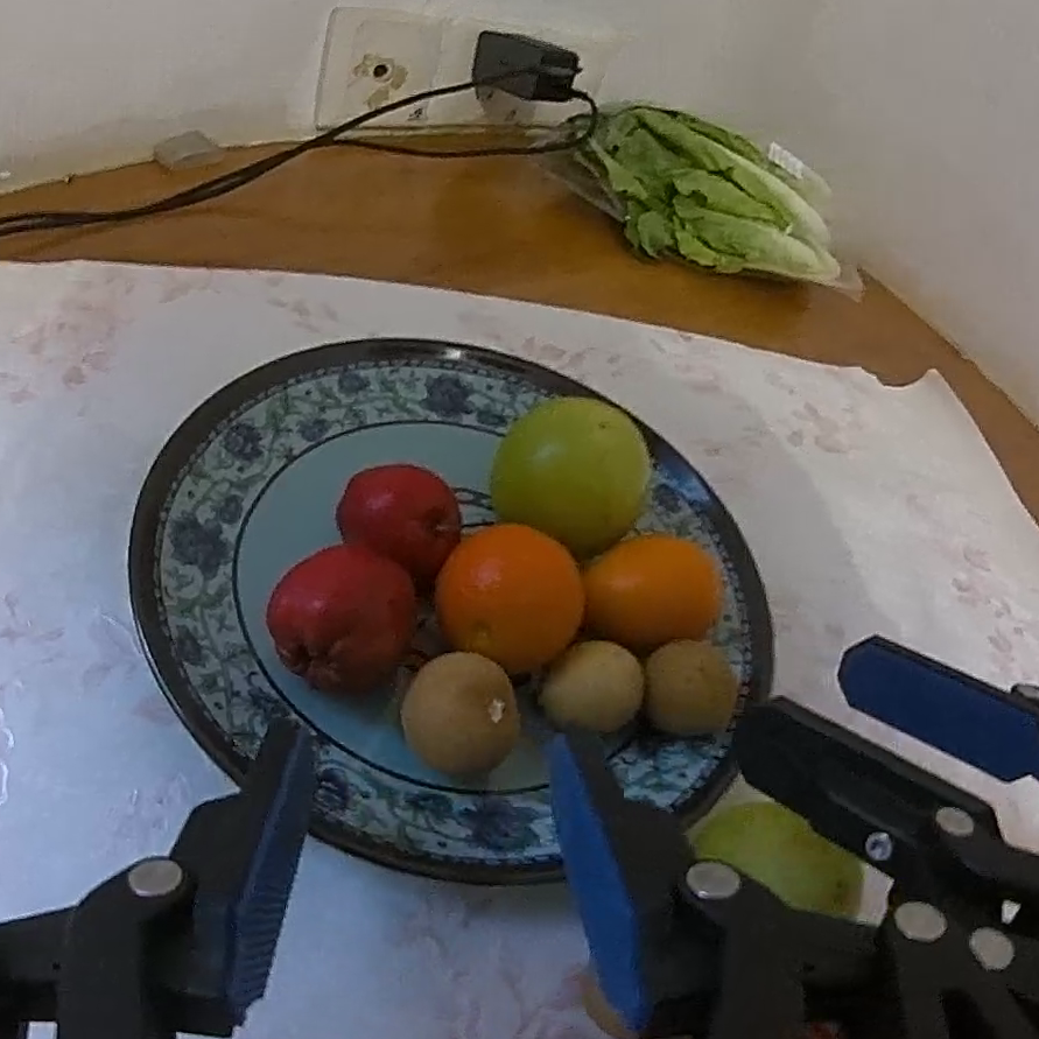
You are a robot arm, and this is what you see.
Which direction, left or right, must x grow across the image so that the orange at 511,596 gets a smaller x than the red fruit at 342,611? left
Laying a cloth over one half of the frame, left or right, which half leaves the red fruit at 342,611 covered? left
